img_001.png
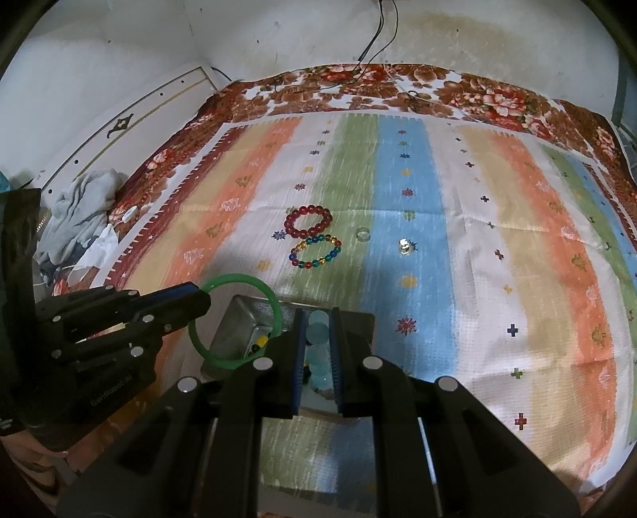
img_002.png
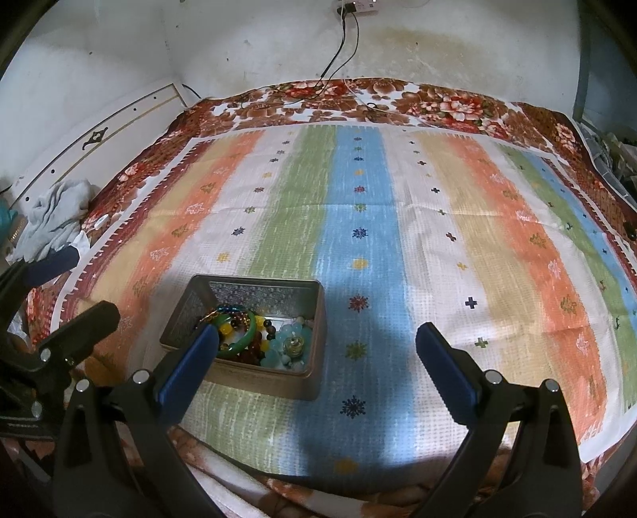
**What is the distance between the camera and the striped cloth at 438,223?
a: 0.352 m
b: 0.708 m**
a

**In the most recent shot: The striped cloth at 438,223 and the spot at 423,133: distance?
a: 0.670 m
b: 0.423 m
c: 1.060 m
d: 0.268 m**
b

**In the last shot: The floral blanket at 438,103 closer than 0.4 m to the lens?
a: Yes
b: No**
b

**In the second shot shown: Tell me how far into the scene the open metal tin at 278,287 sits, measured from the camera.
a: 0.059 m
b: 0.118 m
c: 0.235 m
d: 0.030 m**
c

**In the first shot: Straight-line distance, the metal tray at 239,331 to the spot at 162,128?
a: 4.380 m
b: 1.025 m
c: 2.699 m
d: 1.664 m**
b

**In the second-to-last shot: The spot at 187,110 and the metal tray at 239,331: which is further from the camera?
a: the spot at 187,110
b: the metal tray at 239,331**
a

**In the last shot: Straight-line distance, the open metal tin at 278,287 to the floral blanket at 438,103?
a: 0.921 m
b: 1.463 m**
a

